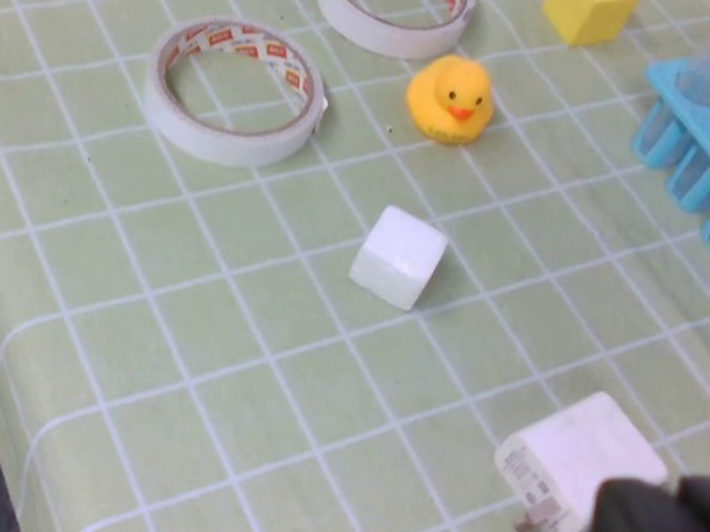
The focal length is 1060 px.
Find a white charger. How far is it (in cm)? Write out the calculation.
Position in the image: (580, 464)
Endpoints: (520, 501), (636, 428)
Span in pixels = √((636 - 520)² + (501 - 428)²) = 137 px
True span ≈ 6.1 cm
Distance = focal length × true span / span in pixels = 1060 × 6.1 / 137 = 47.2 cm
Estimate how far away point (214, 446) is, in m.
0.452
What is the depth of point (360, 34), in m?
0.613
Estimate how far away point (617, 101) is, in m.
0.628
